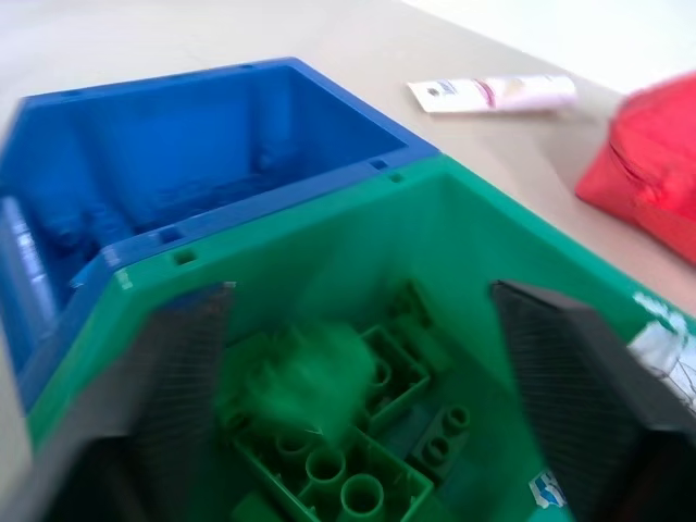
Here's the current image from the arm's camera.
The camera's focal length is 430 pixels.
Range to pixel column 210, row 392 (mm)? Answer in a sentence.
The z-distance from the camera to pixel column 210, row 392 is 83 mm.
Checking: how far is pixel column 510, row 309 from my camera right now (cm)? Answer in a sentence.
Pixel column 510, row 309 sits 9.3 cm from the camera.
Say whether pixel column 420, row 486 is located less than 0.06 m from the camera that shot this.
no
